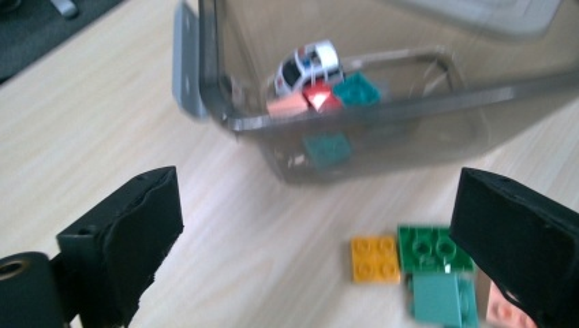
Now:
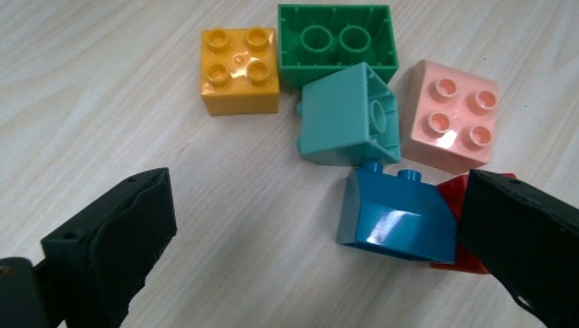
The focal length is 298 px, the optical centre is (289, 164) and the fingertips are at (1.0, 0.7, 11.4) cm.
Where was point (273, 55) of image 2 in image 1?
[396, 258]
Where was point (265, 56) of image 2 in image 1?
[391, 259]
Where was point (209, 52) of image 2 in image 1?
[358, 254]
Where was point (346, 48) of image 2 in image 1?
[440, 253]
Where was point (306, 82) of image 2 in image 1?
[415, 274]
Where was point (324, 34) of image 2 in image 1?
[426, 245]
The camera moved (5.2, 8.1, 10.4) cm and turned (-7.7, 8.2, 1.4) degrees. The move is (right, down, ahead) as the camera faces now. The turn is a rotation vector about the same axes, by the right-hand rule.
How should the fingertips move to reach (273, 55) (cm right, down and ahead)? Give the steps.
Same point in image 1: (396, 258)
Lens distortion: small
Corrected for the turn = (396, 258) rotated by (7.7, -8.2, -1.4) degrees = (349, 211)
Disparity in y = 211 - 55 = 156 px
Pixels from centre = 211 - 164 = 47 px
Depth = (focal length * move down - pixels from centre * move ahead) / disparity = (298 * 8.1 - 47 * 10.4) / 156 = (2413.8 - 488.8) / 156 = 1925 / 156 = 12.3 cm
Right of the camera = (x - centre x) * depth / focal length = (273 - 289) * 12.3 / 298 = -0.7 cm
Down from the camera = (y - centre y) * depth / focal length = (55 - 164) * 12.3 / 298 = -4.5 cm
From the fingertips = (right, down, depth) - fingertips = (-0.7, -4.5, 12.3) - (1.0, 0.7, 11.4) = (-1.7, -5.2, 0.9) cm
Would the fingertips close on that exact spot? no
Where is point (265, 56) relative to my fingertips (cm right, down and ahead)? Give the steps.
Same point in image 1: (391, 259)
Lens distortion: small
Corrected for the turn = (391, 259) rotated by (7.7, -8.2, -1.4) degrees = (344, 212)
Disparity in y = 212 - 56 = 156 px
Pixels from centre = 212 - 164 = 48 px
Depth = (focal length * move down - pixels from centre * move ahead) / disparity = (298 * 8.1 - 48 * 10.4) / 156 = (2413.8 - 499.2) / 156 = 1914.6 / 156 = 12.3 cm
Right of the camera = (x - centre x) * depth / focal length = (265 - 289) * 12.3 / 298 = -1.0 cm
Down from the camera = (y - centre y) * depth / focal length = (56 - 164) * 12.3 / 298 = -4.5 cm
From the fingertips = (right, down, depth) - fingertips = (-1.0, -4.5, 12.3) - (1.0, 0.7, 11.4) = (-2.0, -5.2, 0.9) cm
Would the fingertips close on that exact spot? no
